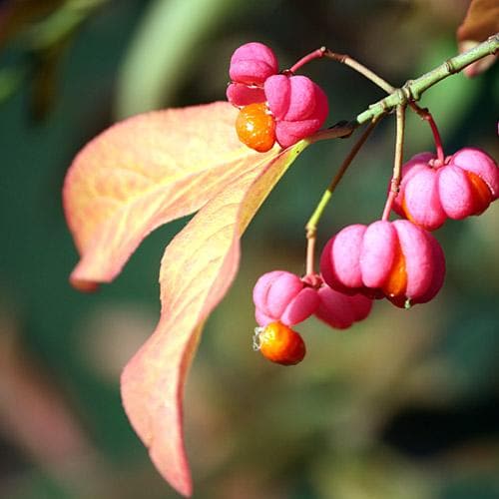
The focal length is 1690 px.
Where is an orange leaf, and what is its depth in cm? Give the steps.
Pixel: (191, 308)
Opposite edges: (152, 458), (262, 159)
Size in pixels = √((262 - 152)² + (458 - 159)²) = 319 px
Real size ≈ 3.1 cm
Distance from the camera = focal length × real size / size in pixels = 1690 × 3.1 / 319 = 16.4 cm
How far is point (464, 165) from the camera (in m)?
0.180
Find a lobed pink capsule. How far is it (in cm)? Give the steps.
Pixel: (384, 261)
Opposite edges: (321, 255), (444, 267)
Size in pixels = √((444 - 321)² + (267 - 255)²) = 124 px
Real size ≈ 1.3 cm
Distance from the camera = focal length × real size / size in pixels = 1690 × 1.3 / 124 = 17.7 cm
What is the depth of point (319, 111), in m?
0.178
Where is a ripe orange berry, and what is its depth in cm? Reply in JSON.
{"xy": [256, 127], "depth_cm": 17.8}
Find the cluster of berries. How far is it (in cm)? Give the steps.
Pixel: (295, 308)
Opposite edges: (254, 329), (371, 299)
Size in pixels = √((371 - 254)² + (329 - 299)²) = 121 px
Real size ≈ 1.3 cm
Distance from the camera = focal length × real size / size in pixels = 1690 × 1.3 / 121 = 18.2 cm
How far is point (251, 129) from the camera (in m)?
0.179
